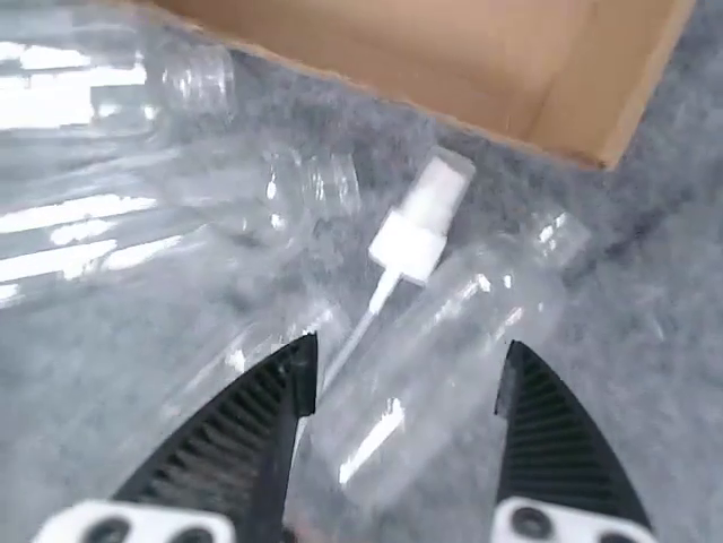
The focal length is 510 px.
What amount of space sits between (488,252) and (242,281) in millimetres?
96

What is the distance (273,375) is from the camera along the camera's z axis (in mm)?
117

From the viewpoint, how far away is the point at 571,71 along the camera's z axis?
0.170m

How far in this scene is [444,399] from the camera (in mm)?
213

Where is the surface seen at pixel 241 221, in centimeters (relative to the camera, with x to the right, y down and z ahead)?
(-4.9, -1.9, 19.2)

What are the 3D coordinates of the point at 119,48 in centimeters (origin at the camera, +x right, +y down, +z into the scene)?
(-8.7, -7.7, 17.6)

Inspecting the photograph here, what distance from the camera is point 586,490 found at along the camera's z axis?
0.084 meters

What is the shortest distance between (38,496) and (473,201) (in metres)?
0.231

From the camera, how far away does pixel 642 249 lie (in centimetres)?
19.5

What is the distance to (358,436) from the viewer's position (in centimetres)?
21.9

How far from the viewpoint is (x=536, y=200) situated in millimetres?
190

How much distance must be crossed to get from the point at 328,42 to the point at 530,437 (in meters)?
0.143

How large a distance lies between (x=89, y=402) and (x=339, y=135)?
0.501 ft

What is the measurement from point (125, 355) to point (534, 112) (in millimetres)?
184

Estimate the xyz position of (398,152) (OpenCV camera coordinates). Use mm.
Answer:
(10, -44, 185)

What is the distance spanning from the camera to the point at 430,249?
183 millimetres

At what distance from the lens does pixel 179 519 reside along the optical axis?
7.4 cm

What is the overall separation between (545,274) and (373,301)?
0.067 m
